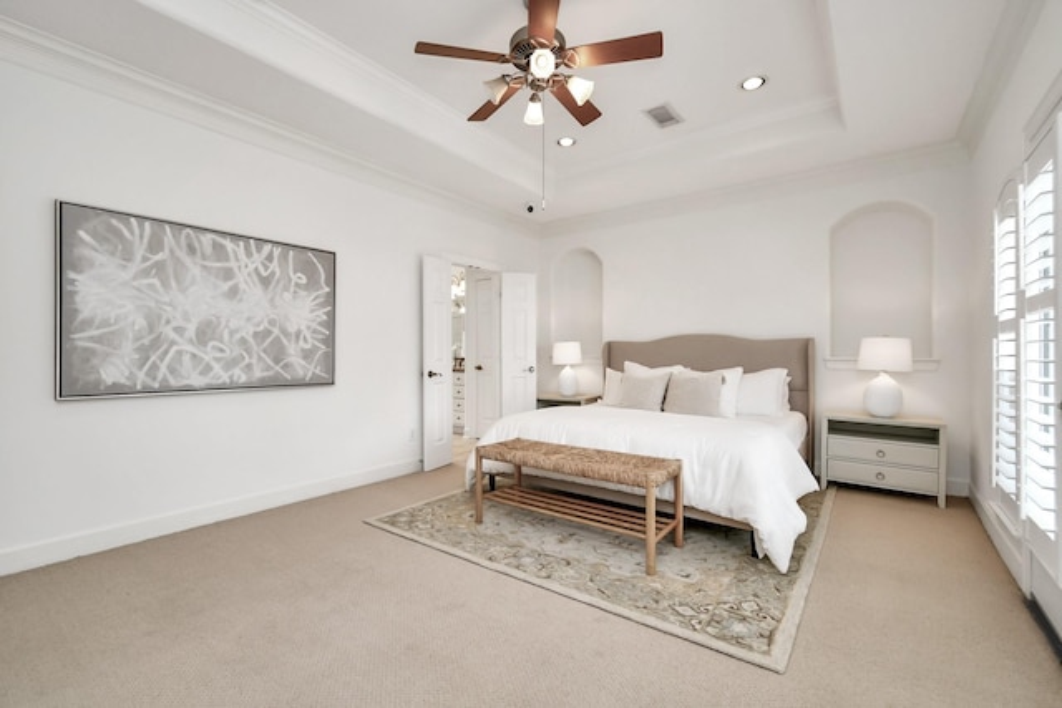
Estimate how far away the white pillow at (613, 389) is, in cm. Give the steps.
Opposite edges: (615, 369), (609, 405)
Physical size ≈ 36.8 cm
Size in pixels = √((615 − 609)² + (405 − 369)²) = 36 px
Focal length ≈ 490 px
Depth = focal length × physical size / size in pixels = 490 × 36.8 / 36 = 500.9 cm
